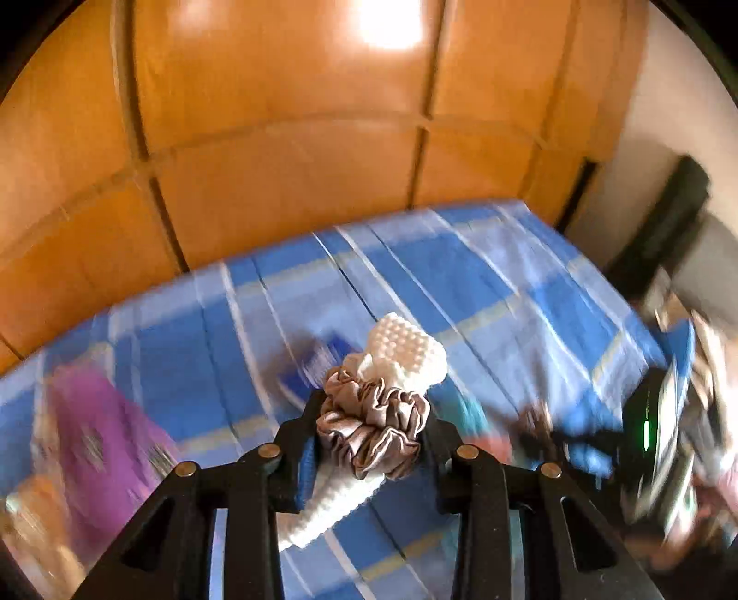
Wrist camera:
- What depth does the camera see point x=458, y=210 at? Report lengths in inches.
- 19.1 inches from the camera.
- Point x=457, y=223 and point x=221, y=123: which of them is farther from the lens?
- I think point x=457, y=223.
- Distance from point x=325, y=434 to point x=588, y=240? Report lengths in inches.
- Straight line: 58.2 inches.
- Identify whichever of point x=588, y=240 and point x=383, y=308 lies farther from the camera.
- Point x=588, y=240 lies farther out.
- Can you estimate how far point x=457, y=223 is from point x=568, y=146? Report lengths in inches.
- I'd say 21.9 inches.
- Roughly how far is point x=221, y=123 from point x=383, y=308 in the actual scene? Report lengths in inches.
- ~11.2 inches
